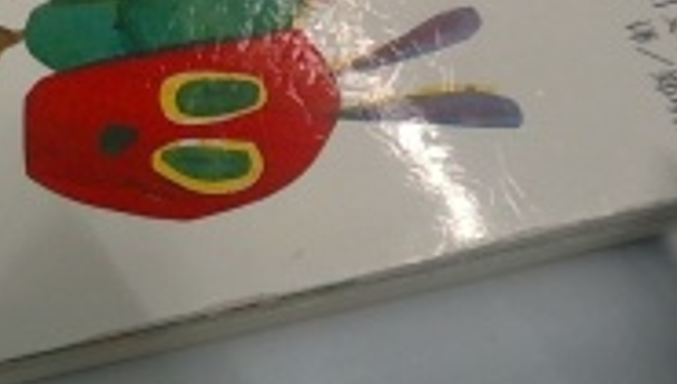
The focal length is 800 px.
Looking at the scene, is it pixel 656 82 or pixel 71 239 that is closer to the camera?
pixel 71 239

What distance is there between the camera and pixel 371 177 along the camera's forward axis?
4.15 inches

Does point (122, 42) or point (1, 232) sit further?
point (122, 42)

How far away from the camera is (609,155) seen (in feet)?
0.350

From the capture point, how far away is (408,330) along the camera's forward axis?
10.6cm

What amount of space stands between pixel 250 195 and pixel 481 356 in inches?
1.38

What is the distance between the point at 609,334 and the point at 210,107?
5.9 cm

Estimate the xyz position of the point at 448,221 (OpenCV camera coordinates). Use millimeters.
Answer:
(13, 3, 103)

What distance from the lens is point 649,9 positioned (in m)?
0.115

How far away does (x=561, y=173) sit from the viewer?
0.106 metres

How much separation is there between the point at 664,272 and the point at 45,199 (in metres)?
0.078

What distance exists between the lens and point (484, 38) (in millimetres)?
113

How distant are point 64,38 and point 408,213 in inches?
2.22

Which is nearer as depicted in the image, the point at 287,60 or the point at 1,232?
the point at 1,232

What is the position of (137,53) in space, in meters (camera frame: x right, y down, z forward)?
(-0.029, -0.020, 0.112)

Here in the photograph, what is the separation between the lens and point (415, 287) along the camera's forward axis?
0.106 m

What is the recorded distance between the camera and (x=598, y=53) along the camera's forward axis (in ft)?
0.369

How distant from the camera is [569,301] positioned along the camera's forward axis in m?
0.107

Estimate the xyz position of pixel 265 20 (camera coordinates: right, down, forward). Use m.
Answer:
(-0.011, -0.025, 0.114)

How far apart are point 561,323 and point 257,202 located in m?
0.041

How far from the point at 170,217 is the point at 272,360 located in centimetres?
2.3
